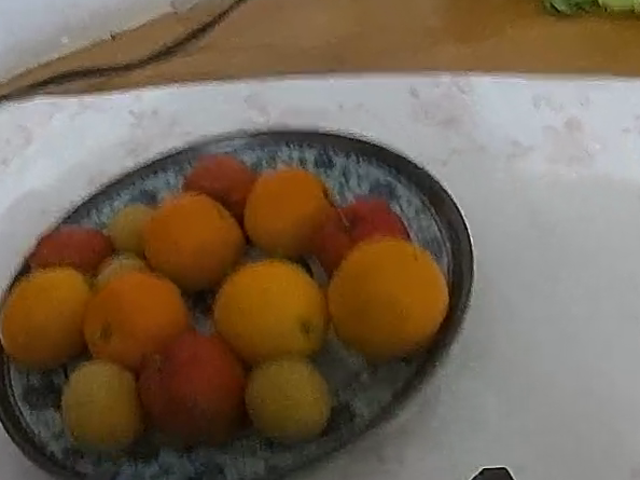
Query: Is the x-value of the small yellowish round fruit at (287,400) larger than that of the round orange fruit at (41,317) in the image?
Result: yes
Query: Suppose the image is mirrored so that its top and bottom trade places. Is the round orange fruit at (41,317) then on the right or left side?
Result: left
